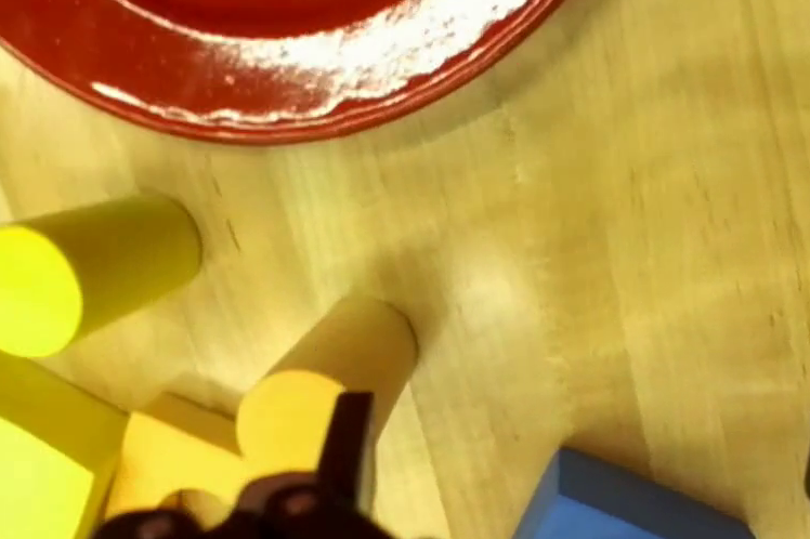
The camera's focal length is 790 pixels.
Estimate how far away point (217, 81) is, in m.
0.248
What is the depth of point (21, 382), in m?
0.300
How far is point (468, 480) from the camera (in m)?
0.298
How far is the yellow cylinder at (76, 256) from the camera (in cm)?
23.5
